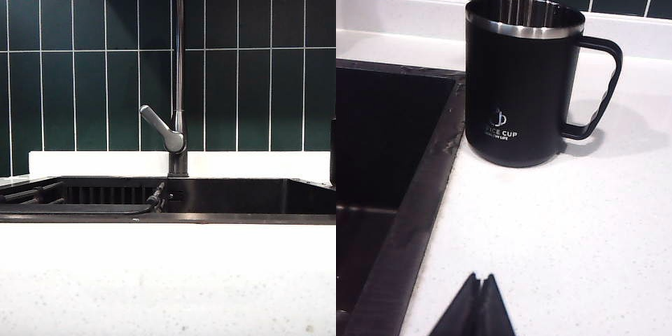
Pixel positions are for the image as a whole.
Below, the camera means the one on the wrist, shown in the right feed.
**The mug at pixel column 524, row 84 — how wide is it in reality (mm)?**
110mm.

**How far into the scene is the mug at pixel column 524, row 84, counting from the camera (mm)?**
246mm.

